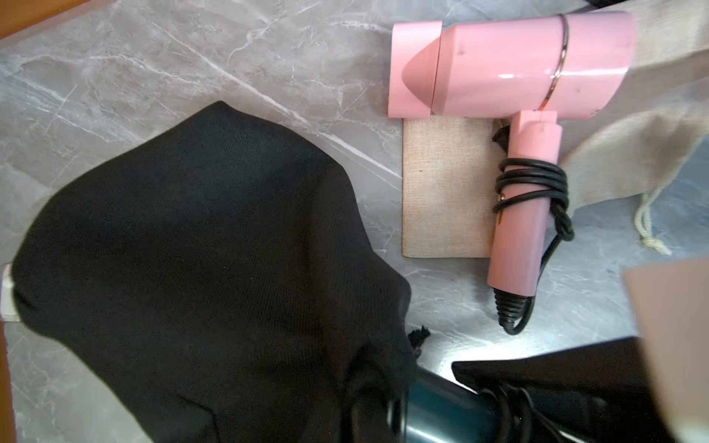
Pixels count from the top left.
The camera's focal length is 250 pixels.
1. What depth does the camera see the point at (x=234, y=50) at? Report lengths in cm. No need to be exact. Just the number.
28
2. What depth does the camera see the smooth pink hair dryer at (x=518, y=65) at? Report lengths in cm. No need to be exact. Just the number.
17
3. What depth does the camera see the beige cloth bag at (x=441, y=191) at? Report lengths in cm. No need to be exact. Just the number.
23
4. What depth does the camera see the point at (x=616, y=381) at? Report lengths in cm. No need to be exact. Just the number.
9
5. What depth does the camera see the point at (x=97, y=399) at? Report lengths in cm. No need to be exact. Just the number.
26
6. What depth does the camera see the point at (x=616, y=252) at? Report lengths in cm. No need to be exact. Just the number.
22
